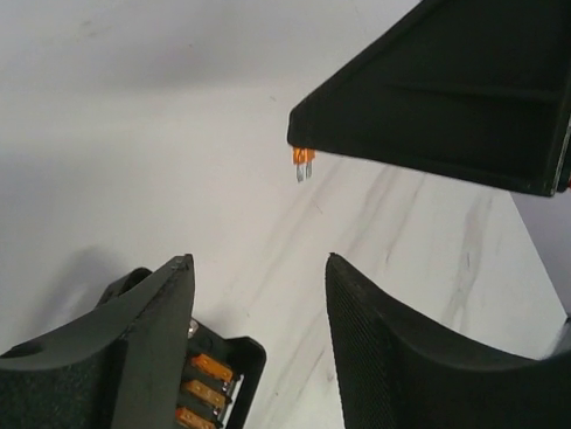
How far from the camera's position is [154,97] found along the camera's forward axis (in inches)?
11.23

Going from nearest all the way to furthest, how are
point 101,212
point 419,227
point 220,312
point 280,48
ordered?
point 101,212 → point 220,312 → point 280,48 → point 419,227

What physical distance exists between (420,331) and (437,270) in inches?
14.21

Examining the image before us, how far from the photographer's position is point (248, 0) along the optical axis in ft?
1.238

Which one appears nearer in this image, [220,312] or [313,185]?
[220,312]

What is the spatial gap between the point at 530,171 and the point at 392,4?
1.653ft

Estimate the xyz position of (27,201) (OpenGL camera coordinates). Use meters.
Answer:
(-0.127, 0.006, -0.216)

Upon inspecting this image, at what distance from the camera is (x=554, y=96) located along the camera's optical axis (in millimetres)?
112

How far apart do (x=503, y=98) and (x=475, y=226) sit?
0.416 m

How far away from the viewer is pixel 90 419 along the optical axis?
2.49 inches

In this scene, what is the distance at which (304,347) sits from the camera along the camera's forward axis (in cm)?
29.9

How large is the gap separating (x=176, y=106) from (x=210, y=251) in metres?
0.098

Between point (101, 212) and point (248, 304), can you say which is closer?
point (101, 212)

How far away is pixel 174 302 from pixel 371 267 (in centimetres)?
26.8

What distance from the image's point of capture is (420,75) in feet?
0.430

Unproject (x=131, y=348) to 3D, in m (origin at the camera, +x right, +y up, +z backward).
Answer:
(-0.028, -0.024, -0.082)

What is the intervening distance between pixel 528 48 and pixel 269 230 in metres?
0.214

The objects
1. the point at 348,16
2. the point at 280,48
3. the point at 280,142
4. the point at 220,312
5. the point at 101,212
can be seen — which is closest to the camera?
the point at 101,212

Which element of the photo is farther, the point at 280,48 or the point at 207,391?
the point at 280,48

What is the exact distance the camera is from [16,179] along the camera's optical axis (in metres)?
0.216

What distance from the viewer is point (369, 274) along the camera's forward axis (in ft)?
1.196

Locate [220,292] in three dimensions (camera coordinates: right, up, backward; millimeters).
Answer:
(-39, -46, -270)

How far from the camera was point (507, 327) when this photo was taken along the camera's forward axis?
18.96 inches
